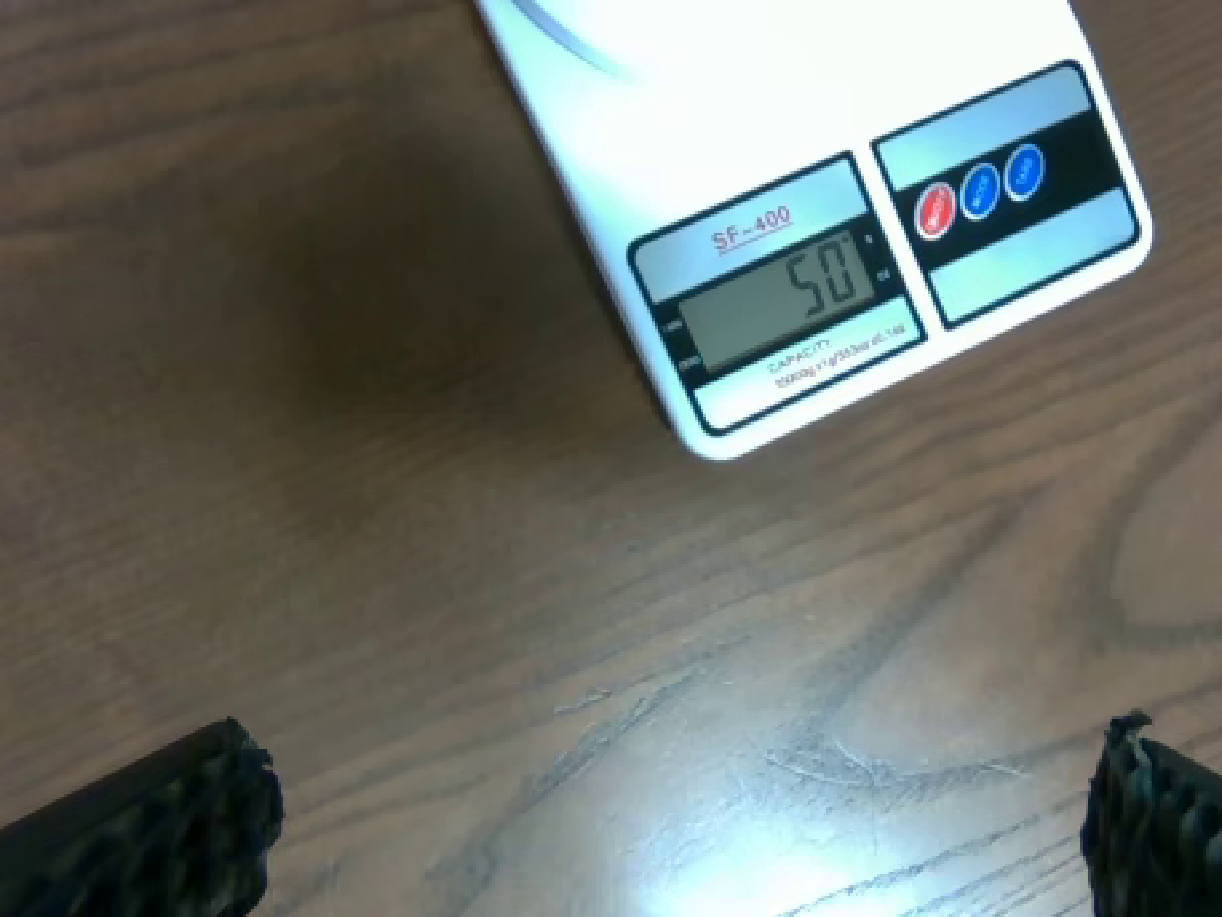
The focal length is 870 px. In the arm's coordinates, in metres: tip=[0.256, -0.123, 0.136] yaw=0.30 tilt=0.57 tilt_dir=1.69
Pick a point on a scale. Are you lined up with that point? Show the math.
Scale: pixel (846, 169)
Spot straight below the gripper: (622, 657)
Error right in the picture ≈ 0.055 m
Error up in the picture ≈ 0.132 m
Picture right, in the arm's axes = (cos(yaw), sin(yaw)) = (cos(0.30), sin(0.30)) = (0.955, 0.296)
Picture up, in the arm's axes = (-sin(yaw), cos(yaw)) = (-0.296, 0.955)
Move = error right · picture right + error up · picture up = 0.055 · (0.955, 0.296) + 0.132 · (-0.296, 0.955) = (0.013, 0.142) m
New position = tip + move = (0.256, -0.123) + (0.013, 0.142) = (0.269, 0.019) m
Length of the move = √(0.013² + 0.142²) = 0.143 m
Lined up (within 0.02 m)? 0.143 ≥ 0.02, so no
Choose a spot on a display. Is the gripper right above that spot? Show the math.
Display: pixel (803, 290)
Spot straight below the gripper: (622, 657)
Error right in the picture ≈ 0.044 m
Error up in the picture ≈ 0.098 m
Picture right, in the arm's axes = (cos(yaw), sin(yaw)) = (cos(0.30), sin(0.30)) = (0.955, 0.296)
Picture up, in the arm's axes = (-sin(yaw), cos(yaw)) = (-0.296, 0.955)
Move = error right · picture right + error up · picture up = 0.044 · (0.955, 0.296) + 0.098 · (-0.296, 0.955) = (0.013, 0.107) m
New position = tip + move = (0.256, -0.123) + (0.013, 0.107) = (0.269, -0.016) m
Length of the move = √(0.013² + 0.107²) = 0.108 m
Lined up (within 0.02 m)? 0.108 ≥ 0.02, so no
